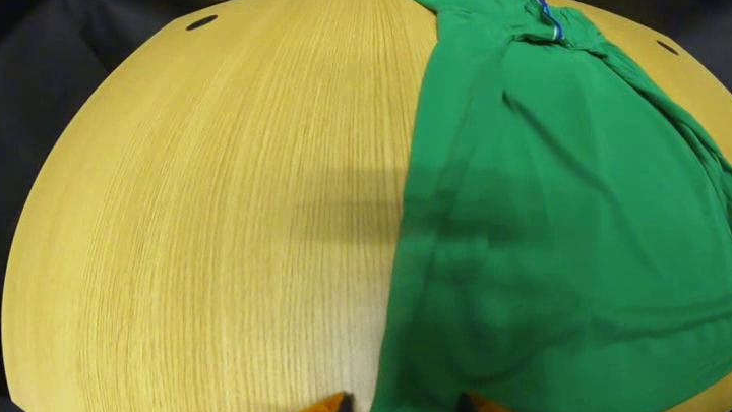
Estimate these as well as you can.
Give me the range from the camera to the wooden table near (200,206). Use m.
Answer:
0.178 m
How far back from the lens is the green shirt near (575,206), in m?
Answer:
0.149 m
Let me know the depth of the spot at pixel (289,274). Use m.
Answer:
0.150 m
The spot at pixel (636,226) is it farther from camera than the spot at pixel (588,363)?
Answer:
yes
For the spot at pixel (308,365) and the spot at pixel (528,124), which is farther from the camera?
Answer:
the spot at pixel (528,124)
